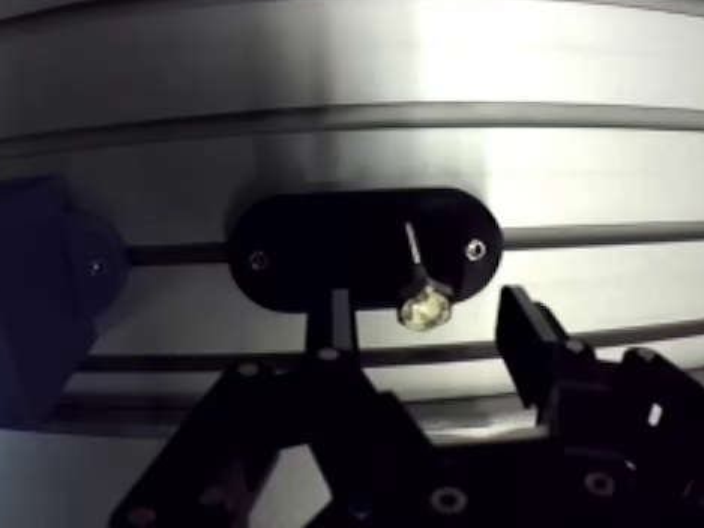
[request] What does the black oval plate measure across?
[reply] 4.4 cm
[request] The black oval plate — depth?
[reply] 20.9 cm
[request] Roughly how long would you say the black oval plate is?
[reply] 10.5 cm
